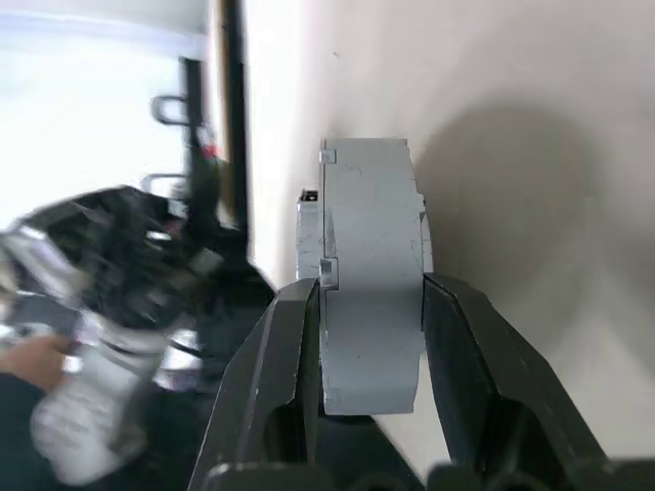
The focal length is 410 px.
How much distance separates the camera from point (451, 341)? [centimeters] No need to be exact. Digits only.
8
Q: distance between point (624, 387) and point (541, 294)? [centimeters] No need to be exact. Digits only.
3
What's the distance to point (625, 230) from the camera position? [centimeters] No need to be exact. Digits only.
8
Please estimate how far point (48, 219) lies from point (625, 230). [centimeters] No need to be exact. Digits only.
29
